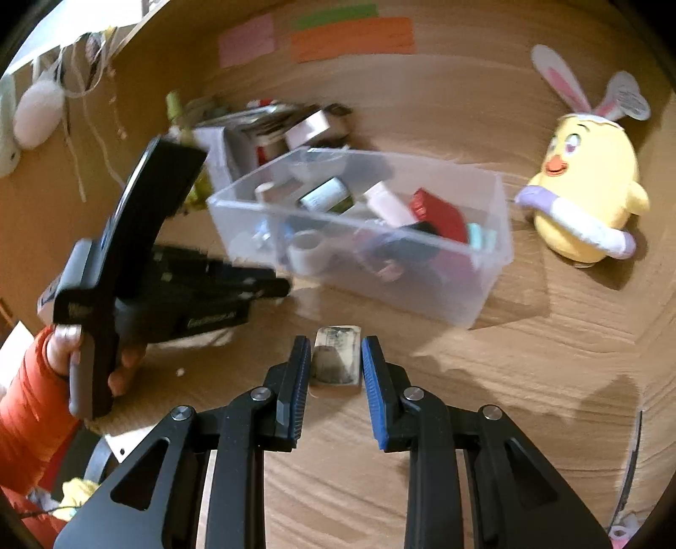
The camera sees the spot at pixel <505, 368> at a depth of 0.150 m.
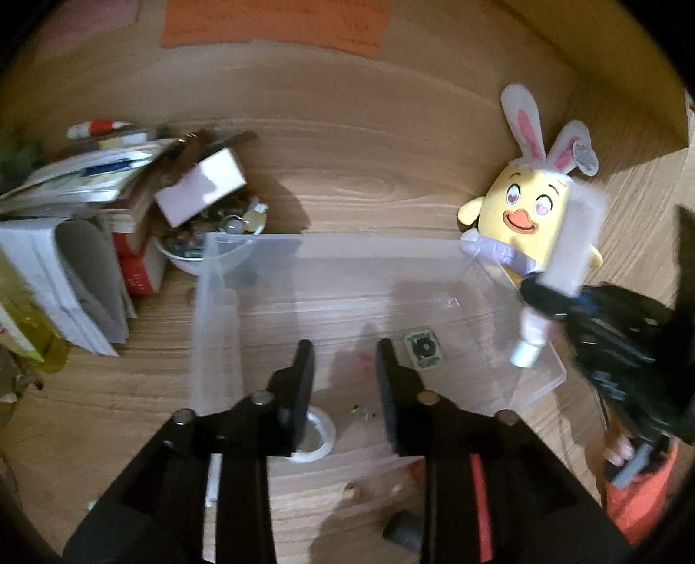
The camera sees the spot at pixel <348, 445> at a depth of 0.165 m.
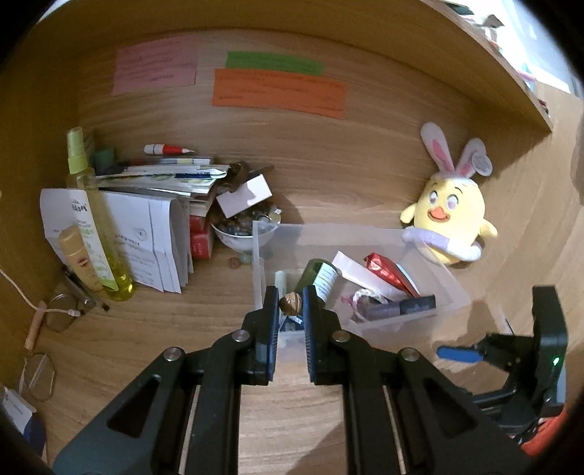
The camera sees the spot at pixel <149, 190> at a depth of 0.206 m.
